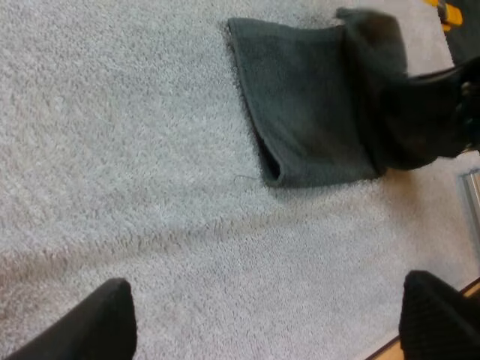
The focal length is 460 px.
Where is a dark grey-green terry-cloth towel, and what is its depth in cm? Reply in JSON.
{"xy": [298, 94], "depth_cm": 40.0}
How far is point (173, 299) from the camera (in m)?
0.284
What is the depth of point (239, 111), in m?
0.354
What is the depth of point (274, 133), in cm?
36.8
